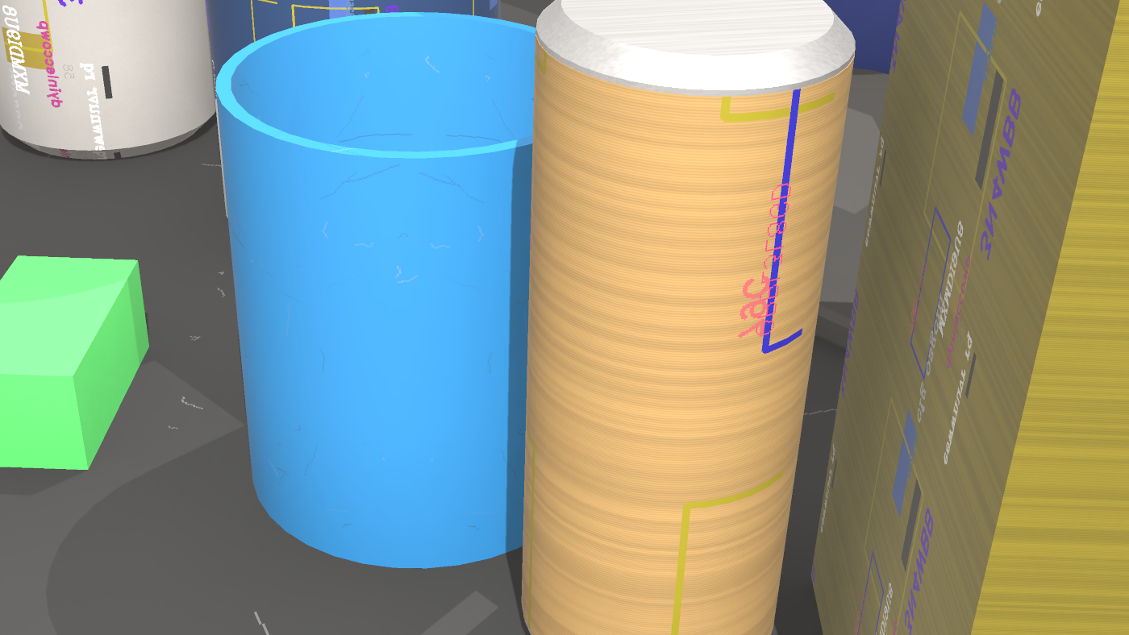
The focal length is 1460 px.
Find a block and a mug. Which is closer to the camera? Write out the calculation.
Block: at (66, 356), depth ≈ 34.1 cm
Mug: at (385, 280), depth ≈ 28.4 cm
Compare the depths: 28.4 < 34.1
Answer: mug
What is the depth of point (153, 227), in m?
0.455
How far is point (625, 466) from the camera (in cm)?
25.8
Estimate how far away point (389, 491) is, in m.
0.310
